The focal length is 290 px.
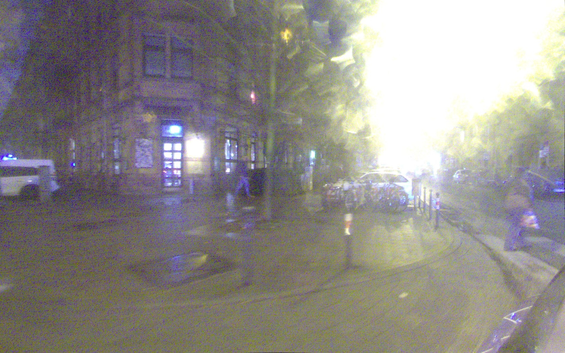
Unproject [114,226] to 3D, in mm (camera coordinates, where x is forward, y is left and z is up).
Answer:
(7001, 3923, -1232)

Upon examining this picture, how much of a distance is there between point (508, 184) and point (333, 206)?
5531 mm

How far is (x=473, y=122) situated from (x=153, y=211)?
43836mm

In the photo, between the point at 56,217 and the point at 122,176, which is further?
the point at 122,176

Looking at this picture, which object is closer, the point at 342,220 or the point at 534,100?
the point at 342,220

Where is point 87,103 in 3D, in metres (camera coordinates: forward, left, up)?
(20.14, 13.18, 4.61)

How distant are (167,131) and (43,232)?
9026 mm

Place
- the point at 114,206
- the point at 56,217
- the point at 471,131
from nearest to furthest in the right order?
the point at 56,217 < the point at 114,206 < the point at 471,131

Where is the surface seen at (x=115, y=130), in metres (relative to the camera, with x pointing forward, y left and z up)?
(16.74, 9.34, 2.36)

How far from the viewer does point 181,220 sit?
25.2 feet

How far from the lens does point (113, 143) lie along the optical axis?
1671 cm

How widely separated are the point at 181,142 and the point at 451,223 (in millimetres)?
12266

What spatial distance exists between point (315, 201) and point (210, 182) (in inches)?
229

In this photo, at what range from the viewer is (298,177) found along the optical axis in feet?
52.3

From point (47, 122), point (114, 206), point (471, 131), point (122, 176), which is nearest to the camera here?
point (114, 206)

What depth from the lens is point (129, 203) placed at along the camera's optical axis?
11.1 meters

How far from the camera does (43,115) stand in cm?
3282

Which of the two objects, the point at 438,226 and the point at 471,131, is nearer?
the point at 438,226

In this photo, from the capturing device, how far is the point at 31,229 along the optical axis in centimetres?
675

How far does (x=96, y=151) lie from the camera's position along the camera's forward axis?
18.4 metres

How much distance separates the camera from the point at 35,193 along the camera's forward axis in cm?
1299

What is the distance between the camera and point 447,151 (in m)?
54.1

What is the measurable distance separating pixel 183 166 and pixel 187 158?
1.37ft
